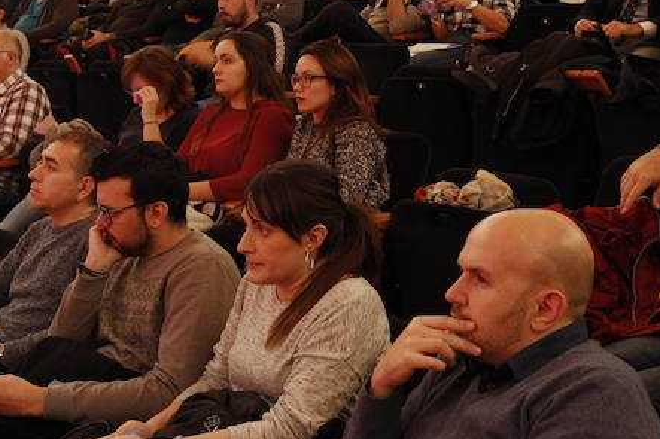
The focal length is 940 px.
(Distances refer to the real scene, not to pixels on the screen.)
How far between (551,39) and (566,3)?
808mm

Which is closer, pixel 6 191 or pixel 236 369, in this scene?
pixel 236 369

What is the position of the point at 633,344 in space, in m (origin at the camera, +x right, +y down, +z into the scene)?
(0.62, 0.26, 1.92)

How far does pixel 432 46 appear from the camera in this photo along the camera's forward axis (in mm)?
4059

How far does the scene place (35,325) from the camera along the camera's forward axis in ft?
8.13

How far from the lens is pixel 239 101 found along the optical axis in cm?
330

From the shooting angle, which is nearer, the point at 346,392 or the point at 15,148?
the point at 346,392

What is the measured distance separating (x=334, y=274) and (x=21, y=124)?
8.14 feet

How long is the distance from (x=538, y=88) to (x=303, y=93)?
867mm

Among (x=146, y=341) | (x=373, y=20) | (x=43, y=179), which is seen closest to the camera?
(x=146, y=341)

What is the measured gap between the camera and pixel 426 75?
360 cm

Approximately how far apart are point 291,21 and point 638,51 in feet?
7.34

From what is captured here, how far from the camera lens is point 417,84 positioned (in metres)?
3.60

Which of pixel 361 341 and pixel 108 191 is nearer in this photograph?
pixel 361 341

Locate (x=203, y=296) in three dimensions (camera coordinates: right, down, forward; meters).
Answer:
(-0.27, 0.16, 2.05)

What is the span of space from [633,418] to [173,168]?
1316 mm

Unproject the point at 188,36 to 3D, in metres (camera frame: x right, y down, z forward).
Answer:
(-0.82, -1.06, 5.41)

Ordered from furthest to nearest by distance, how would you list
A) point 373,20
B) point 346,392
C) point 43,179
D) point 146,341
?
point 373,20 > point 43,179 > point 146,341 > point 346,392

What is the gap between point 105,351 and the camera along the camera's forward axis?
2179mm

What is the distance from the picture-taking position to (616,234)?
2.01 meters

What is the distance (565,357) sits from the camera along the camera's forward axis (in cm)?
125

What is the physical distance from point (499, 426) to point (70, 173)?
64.2 inches

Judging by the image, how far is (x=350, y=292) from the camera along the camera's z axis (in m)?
1.75
